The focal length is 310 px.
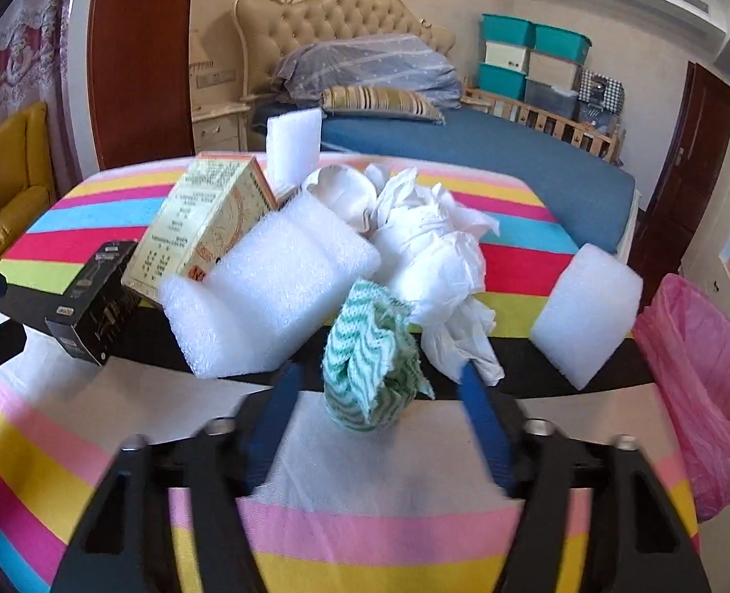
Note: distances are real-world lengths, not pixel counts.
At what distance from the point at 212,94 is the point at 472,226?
2.000 metres

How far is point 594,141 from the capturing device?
205.0 centimetres

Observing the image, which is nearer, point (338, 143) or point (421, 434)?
point (421, 434)

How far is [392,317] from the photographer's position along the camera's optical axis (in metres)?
0.094

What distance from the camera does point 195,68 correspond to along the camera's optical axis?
1.197 metres

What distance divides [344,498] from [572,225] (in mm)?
797

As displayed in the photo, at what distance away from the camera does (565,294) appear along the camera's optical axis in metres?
0.144

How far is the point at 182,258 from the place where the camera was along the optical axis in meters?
0.136

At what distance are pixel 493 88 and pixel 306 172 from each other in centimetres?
344.2

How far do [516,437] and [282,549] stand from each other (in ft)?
0.338

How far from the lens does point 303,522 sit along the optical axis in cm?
10.4

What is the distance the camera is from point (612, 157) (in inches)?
81.33

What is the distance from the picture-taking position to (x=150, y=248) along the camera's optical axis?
5.64 inches

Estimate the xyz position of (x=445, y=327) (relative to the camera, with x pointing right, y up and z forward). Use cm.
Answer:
(4.4, -1.7, 16.8)

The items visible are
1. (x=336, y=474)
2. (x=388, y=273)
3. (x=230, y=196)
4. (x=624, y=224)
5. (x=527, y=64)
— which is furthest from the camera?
(x=527, y=64)

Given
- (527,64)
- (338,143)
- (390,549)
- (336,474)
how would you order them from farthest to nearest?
1. (527,64)
2. (338,143)
3. (336,474)
4. (390,549)

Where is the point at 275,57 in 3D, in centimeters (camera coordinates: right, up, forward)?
(-57.5, 145.4, 144.3)

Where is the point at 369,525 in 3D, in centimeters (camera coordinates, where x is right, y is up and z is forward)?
(0.0, -9.6, 10.5)

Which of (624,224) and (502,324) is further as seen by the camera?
(624,224)

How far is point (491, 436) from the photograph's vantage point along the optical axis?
7.8 cm

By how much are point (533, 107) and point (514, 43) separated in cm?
75.0

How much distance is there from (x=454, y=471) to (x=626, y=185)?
5.760 feet

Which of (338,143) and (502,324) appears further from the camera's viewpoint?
(338,143)
